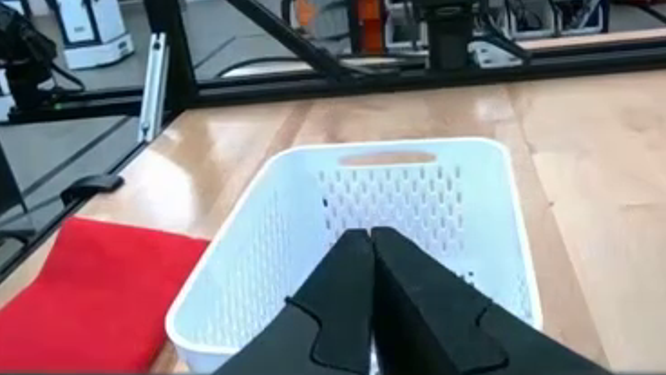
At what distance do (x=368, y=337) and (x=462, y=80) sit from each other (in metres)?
0.682

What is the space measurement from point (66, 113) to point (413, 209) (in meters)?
0.619

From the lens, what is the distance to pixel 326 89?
0.745 meters

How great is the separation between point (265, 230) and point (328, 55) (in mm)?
450

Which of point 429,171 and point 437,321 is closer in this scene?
point 437,321

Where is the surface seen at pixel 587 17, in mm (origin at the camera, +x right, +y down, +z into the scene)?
(925, -621, 2122)

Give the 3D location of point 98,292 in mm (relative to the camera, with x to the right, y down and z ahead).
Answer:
(-160, 71, 397)

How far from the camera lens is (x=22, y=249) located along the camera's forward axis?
0.482 metres

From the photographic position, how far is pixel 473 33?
2.333ft

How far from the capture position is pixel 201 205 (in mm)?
522

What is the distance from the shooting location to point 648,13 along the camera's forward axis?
3234 millimetres

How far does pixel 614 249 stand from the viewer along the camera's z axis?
1.283 ft

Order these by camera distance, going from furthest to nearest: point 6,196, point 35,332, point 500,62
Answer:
point 6,196, point 500,62, point 35,332

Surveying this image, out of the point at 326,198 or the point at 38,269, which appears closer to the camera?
the point at 326,198

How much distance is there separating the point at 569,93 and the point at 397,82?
19.9cm

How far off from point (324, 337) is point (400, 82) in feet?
2.244

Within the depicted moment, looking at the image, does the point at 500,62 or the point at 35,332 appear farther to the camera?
the point at 500,62

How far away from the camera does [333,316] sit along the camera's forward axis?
0.071 meters

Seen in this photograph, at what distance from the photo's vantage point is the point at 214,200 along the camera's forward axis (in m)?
0.527

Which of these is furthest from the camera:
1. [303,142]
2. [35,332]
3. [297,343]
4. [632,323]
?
[303,142]

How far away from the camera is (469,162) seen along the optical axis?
36.1 centimetres

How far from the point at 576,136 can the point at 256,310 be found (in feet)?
1.213

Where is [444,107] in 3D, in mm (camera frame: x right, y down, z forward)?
(126, -91, 665)
